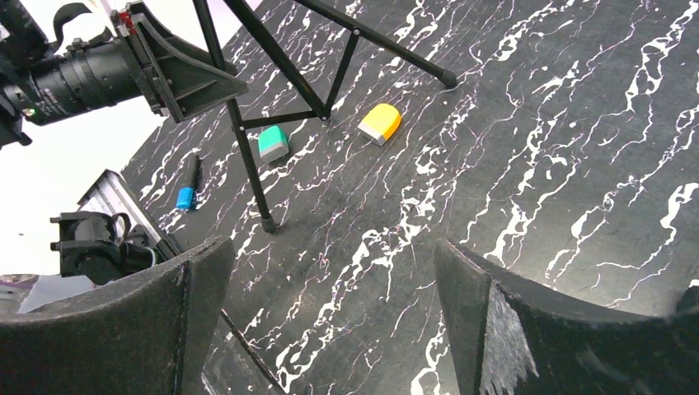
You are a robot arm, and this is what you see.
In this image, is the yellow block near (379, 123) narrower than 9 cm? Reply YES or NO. YES
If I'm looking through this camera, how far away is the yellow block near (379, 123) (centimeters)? approximately 48.7 cm
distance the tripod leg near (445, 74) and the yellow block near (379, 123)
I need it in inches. approximately 4.5 in
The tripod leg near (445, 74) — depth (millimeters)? approximately 487 mm
